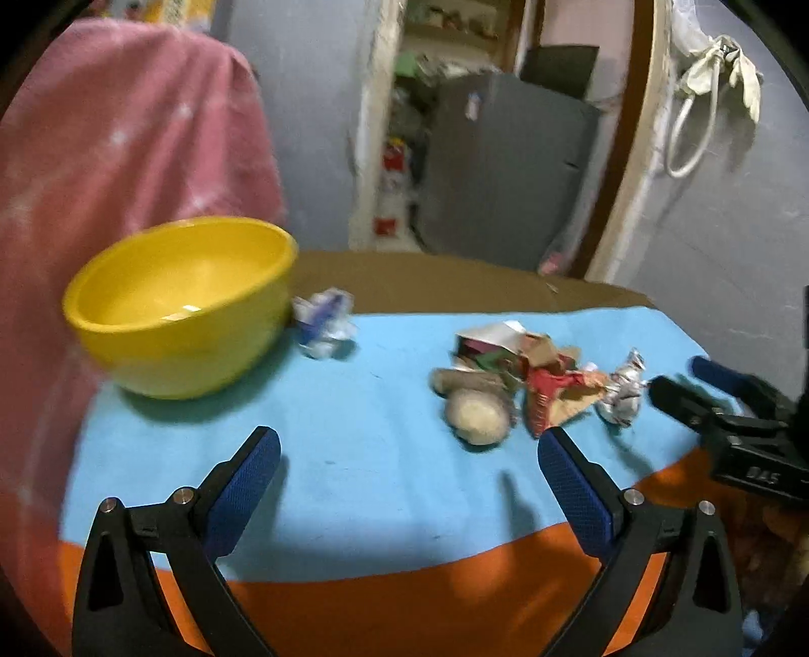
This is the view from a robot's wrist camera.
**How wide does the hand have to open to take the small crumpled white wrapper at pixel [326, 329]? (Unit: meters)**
The small crumpled white wrapper at pixel [326, 329]: about 0.030 meters.

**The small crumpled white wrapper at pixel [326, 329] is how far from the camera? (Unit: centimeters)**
15.7 centimeters, roughly.

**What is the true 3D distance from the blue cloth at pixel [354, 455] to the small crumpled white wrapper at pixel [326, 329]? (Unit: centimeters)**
Around 6.6 centimeters, point to point.

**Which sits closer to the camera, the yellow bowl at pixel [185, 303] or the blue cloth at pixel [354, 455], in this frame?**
The blue cloth is the nearer one.

